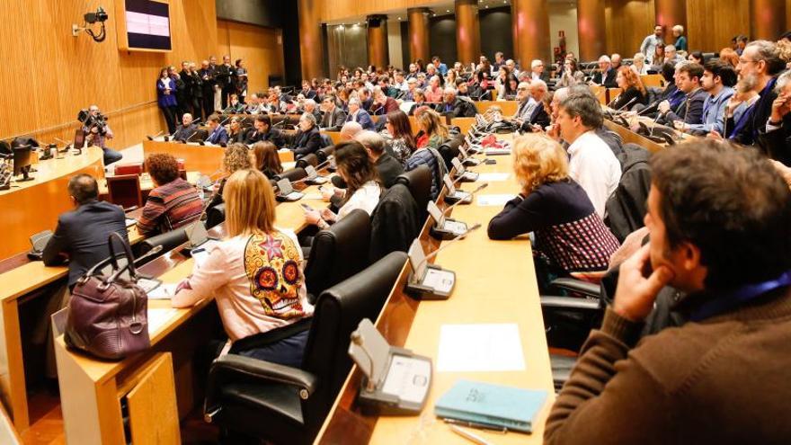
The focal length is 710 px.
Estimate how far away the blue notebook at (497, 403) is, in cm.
164.6
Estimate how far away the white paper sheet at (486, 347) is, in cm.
206.6
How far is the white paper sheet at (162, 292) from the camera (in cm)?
312.5
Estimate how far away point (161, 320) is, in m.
2.797
